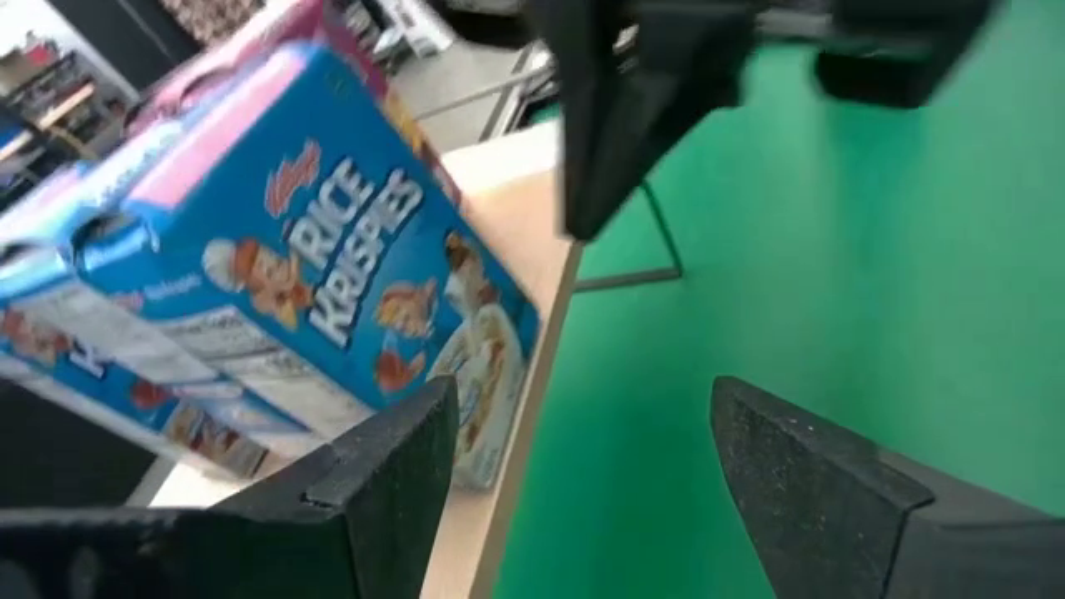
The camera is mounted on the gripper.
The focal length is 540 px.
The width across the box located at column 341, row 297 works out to 0.079m.
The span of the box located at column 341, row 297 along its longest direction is 0.121m.
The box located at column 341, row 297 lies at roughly 0.131m from the camera.
